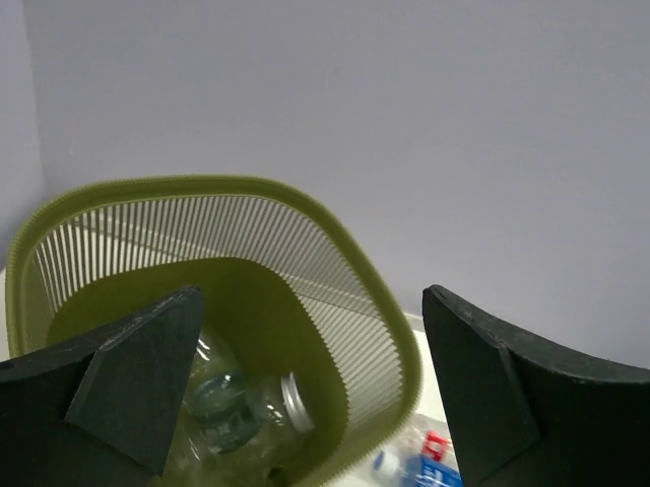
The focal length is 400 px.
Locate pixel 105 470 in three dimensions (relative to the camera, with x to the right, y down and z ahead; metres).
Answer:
(-0.049, 0.049, 0.086)

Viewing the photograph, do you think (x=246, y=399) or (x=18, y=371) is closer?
(x=18, y=371)

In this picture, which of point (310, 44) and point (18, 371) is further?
point (310, 44)

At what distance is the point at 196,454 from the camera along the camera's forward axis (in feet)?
1.28

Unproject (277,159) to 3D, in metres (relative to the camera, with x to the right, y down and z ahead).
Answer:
(-0.070, -0.125, 0.553)

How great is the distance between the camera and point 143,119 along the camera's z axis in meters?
0.52

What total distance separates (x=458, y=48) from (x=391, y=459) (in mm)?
512

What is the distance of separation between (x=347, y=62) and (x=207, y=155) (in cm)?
23.1

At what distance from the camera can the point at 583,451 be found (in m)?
0.06

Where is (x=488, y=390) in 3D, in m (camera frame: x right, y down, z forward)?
(0.037, 0.033, 0.091)

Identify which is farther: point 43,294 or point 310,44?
point 310,44

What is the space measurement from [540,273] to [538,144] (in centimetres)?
25.4

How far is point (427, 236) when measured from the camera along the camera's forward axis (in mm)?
632

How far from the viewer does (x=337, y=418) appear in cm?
35.8

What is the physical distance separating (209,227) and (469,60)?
0.34 metres

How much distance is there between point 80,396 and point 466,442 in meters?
0.09

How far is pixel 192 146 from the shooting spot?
1.793 ft

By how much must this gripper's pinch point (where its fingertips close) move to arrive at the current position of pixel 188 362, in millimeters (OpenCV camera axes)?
(-42, 23, -13)

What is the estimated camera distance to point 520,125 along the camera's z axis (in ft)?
1.62

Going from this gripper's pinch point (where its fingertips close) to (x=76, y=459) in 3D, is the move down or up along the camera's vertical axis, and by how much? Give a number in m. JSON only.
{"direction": "down", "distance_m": 0.025}

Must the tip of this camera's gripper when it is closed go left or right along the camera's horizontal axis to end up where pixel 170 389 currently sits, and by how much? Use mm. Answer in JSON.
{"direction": "left", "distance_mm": 42}

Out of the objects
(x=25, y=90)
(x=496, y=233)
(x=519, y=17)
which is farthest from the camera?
(x=496, y=233)

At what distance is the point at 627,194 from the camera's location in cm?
55.0

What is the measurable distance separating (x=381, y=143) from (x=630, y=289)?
52.4 cm

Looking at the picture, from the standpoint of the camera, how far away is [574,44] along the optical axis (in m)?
0.43

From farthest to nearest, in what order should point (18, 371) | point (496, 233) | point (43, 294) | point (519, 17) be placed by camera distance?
point (496, 233) > point (519, 17) > point (43, 294) > point (18, 371)

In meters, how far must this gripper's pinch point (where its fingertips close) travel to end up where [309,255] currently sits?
0.24
